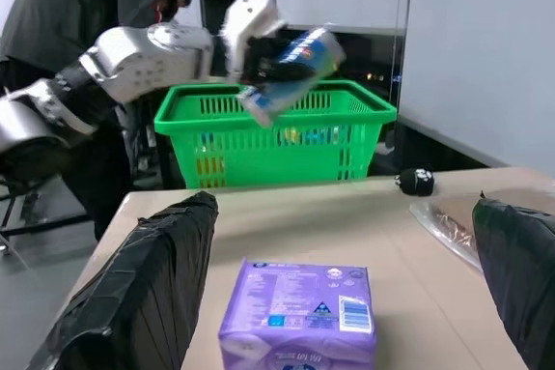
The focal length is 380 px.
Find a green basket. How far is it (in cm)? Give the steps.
Pixel: (213, 155)
Edge pixels: (170, 138), (380, 128)
Apparent size = sqrt((380 - 170)**2 + (138 - 128)**2) = 210 px
Physical size ~ 34.3 cm
Distance from the camera = focal length * physical size / apparent size = 380 * 34.3 / 210 = 62.1 cm
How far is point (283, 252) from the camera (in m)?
0.47
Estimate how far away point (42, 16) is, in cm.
99.5
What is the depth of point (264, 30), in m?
0.39
